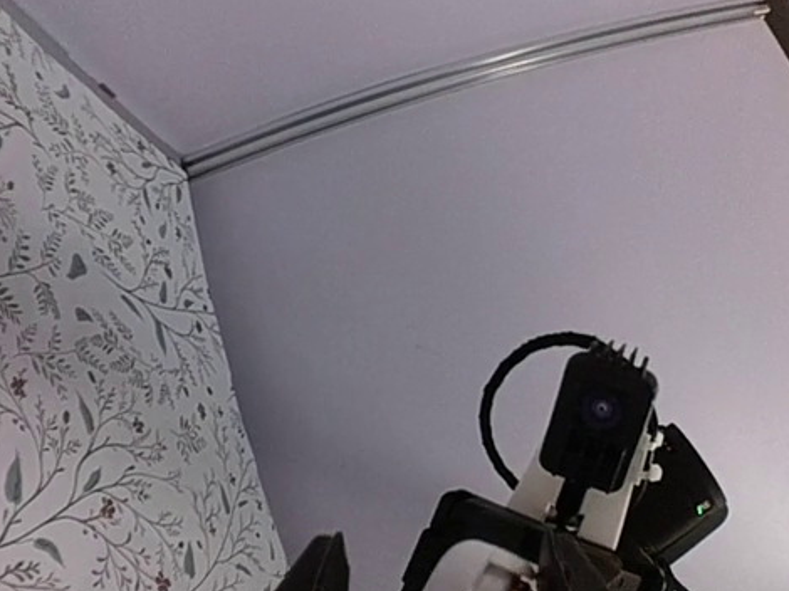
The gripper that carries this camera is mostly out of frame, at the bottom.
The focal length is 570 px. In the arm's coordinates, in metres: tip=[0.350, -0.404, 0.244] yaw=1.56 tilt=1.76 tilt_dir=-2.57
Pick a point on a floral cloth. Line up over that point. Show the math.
Floral cloth: at (93, 538)
Spot straight below the gripper: (441, 565)
Gap right in the image ~ 0.007 m, after correcting for the viewing angle (in raw pixels, the point is left of the landing spot)
Gap up in the image ~ 0.219 m
Image right, in the arm's axes = (cos(yaw), sin(yaw)) = (cos(1.56), sin(1.56)) = (0.011, 1.000)
Image up, in the arm's axes = (-sin(yaw), cos(yaw)) = (-1.000, 0.011)
Move = gap right * image right + gap up * image up = 0.007 * (0.011, 1.000) + 0.219 * (-1.000, 0.011) = (-0.219, 0.009) m
New position = tip + move = (0.350, -0.404) + (-0.219, 0.009) = (0.131, -0.395) m
Distance to move = sqrt((-0.219)**2 + 0.009**2) = 0.219 m
Lined up to begin with (within 0.02 m)? 0.219 >= 0.02, so no
